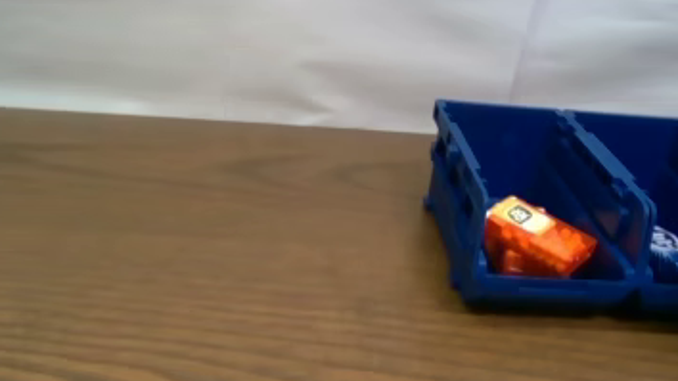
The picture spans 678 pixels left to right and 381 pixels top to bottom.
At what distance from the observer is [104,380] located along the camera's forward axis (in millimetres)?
309

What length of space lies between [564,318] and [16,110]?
0.514 m

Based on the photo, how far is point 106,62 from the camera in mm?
563

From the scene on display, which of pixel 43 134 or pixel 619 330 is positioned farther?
pixel 43 134

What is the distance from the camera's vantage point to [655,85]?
0.601 m

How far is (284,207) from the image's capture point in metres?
0.476

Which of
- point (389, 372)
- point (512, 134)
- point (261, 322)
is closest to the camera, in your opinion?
point (389, 372)

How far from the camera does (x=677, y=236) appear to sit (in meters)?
0.476

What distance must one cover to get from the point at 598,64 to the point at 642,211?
0.264 meters

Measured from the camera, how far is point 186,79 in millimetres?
574

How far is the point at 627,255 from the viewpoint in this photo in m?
0.375

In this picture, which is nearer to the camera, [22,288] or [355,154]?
[22,288]

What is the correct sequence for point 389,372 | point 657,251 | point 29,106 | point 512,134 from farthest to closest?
point 29,106 > point 512,134 > point 657,251 > point 389,372

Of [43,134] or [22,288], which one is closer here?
[22,288]

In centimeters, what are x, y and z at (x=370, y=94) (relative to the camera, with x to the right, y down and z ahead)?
(2.8, -8.8, 58.8)

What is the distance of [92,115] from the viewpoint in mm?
587

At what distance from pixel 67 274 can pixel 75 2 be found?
0.901 ft

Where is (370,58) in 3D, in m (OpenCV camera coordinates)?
(0.027, -0.118, 0.571)

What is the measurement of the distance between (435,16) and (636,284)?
29.2cm

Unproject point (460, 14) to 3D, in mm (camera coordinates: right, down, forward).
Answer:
(104, -152, 556)

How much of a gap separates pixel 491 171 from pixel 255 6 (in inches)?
9.63

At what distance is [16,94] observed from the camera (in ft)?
1.885

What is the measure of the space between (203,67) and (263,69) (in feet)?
0.179
